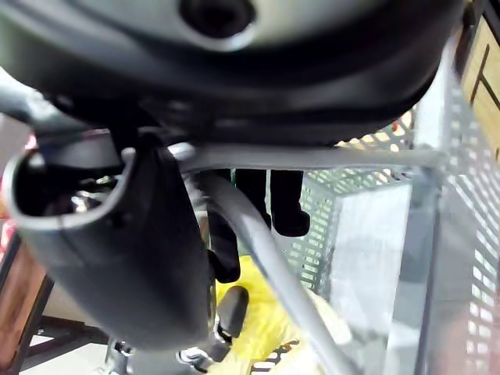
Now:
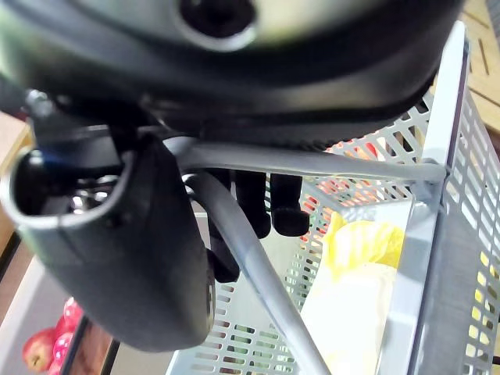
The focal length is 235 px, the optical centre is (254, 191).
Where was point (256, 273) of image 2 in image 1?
moved
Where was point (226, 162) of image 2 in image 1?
moved
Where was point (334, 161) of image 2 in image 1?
moved
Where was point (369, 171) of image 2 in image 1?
moved
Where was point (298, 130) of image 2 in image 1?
on the gripper
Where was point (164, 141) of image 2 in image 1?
moved
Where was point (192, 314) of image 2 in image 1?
on the gripper
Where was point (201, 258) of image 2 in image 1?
on the gripper
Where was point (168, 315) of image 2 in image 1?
on the gripper
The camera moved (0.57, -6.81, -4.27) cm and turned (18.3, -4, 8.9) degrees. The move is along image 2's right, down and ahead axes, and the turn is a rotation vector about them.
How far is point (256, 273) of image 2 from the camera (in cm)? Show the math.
Same point in image 1: it moved, so can't triangulate
Depth ≈ 8.6 cm
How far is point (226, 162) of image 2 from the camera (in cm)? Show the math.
Same point in image 1: it moved, so can't triangulate
Depth ≈ 7.2 cm
